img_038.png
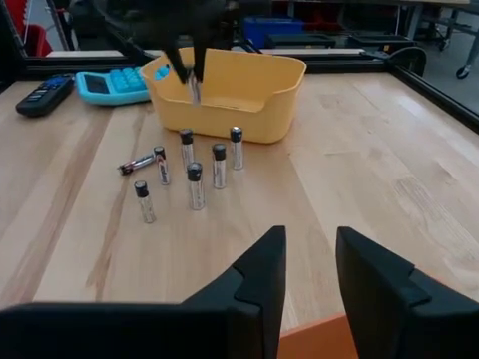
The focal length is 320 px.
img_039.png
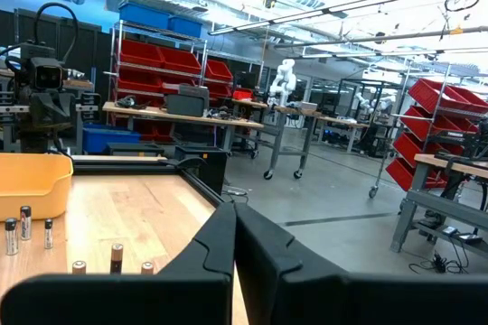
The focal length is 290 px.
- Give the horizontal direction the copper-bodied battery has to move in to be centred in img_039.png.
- right
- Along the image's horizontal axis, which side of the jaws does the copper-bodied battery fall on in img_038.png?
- left
